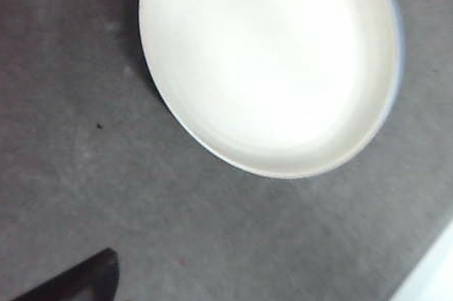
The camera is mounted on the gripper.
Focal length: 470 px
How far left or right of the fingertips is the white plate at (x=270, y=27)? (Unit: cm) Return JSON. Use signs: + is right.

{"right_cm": -1.9}

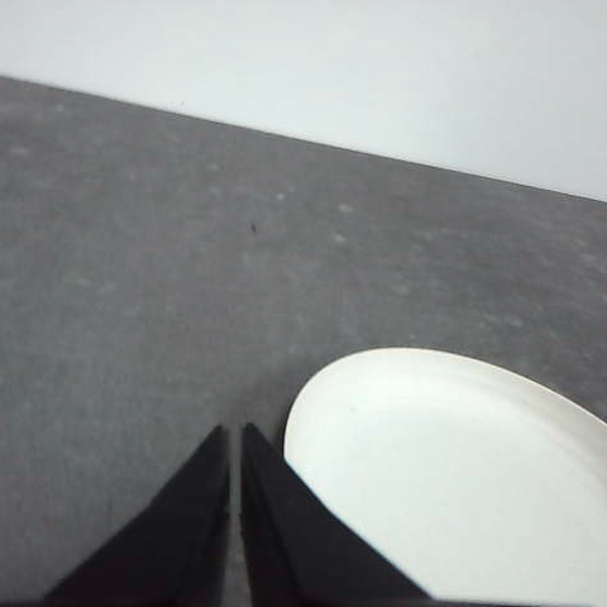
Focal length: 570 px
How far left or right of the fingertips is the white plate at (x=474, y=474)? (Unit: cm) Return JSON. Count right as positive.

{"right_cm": 12.0}

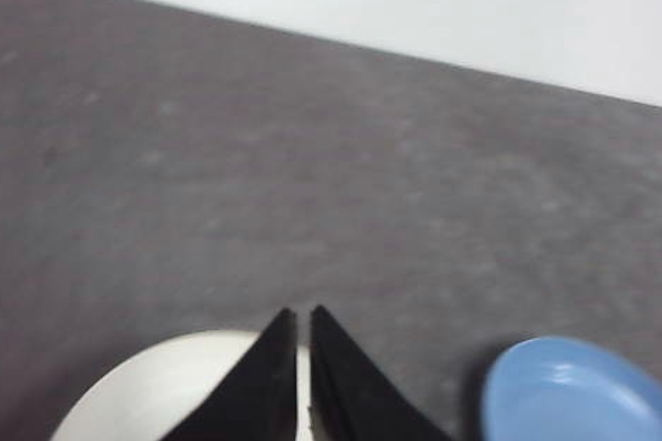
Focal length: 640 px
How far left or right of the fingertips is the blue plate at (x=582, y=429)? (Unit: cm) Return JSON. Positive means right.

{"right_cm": 19.5}

